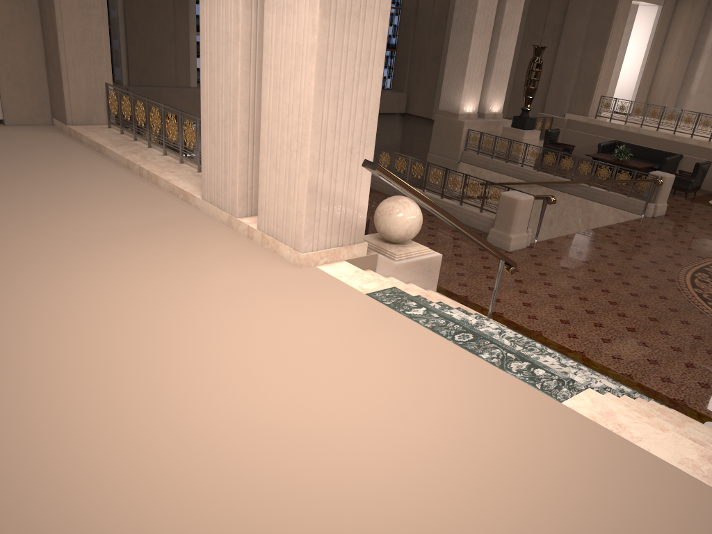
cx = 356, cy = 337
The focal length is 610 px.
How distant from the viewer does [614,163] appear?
16.2 metres

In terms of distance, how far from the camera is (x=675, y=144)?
15842 mm

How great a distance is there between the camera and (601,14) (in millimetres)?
16737

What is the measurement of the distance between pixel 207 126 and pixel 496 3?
11.4 meters

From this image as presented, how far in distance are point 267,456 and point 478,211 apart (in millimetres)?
8189

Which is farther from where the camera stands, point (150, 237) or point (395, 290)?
point (150, 237)

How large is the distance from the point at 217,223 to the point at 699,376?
5149 millimetres

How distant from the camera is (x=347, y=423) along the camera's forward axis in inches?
129

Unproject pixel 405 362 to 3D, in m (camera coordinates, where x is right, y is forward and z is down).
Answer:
(0.32, 3.93, 0.16)

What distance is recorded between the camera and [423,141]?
2300 cm

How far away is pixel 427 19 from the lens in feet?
69.3

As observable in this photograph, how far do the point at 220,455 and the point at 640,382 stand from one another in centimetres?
466

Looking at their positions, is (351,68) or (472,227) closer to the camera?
(351,68)

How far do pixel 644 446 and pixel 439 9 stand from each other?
2094 cm

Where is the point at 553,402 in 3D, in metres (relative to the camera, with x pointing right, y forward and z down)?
(1.19, 3.69, 0.39)

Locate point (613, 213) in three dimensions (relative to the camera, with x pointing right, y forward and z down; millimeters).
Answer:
(5343, 12706, -2576)

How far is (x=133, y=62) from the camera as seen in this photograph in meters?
16.0

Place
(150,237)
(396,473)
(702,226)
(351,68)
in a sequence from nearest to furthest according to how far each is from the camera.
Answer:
(396,473) < (351,68) < (150,237) < (702,226)

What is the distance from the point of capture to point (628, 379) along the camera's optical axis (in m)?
6.09

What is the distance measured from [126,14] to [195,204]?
1205 cm

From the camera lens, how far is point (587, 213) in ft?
43.1

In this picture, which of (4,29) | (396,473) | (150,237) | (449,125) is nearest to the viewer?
(396,473)

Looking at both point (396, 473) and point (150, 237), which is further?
point (150, 237)
